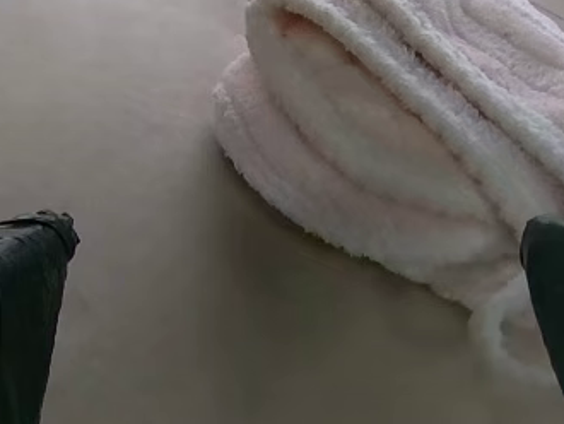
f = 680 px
Query: Using depth, how far is point 193,406 from point 52,139? (in centimetres)
Result: 7.3 cm.
Query: Using depth, how far is point 407,123 from point 434,115? (in centimetres)
Result: 0.9 cm.
Query: Using depth, how far is point 424,257 from point 293,406? (in centimetres)
Result: 4.7 cm.
